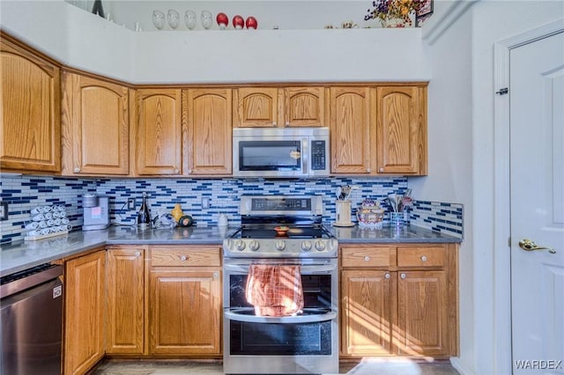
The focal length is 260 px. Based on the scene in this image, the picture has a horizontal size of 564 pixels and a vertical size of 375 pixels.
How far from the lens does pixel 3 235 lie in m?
1.73

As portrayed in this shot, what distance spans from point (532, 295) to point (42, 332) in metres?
2.72

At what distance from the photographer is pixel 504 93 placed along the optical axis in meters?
1.60

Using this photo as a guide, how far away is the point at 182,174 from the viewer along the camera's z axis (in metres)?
2.22

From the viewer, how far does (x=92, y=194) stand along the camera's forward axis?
7.48 ft

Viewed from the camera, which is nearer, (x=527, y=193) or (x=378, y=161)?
(x=527, y=193)

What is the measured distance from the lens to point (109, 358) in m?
1.93

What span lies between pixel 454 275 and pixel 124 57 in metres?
2.99

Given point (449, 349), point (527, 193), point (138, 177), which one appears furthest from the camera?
point (138, 177)

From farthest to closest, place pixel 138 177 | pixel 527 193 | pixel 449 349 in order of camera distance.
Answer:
1. pixel 138 177
2. pixel 449 349
3. pixel 527 193

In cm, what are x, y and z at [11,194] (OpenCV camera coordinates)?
(-186, 5, 181)

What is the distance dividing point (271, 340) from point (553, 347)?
1.64 meters

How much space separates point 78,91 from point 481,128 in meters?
2.82

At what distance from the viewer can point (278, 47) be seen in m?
2.17

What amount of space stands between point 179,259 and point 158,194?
3.04 ft

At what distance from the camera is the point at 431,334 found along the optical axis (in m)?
1.83

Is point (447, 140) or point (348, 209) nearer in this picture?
point (447, 140)

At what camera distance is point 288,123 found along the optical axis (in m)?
2.20

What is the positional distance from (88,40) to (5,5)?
1.69ft

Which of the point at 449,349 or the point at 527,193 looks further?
the point at 449,349

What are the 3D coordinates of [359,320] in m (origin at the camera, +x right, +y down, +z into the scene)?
(0.55, 0.94, 1.84)

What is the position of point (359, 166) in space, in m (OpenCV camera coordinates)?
(0.65, -0.17, 2.20)

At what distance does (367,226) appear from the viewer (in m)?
2.34
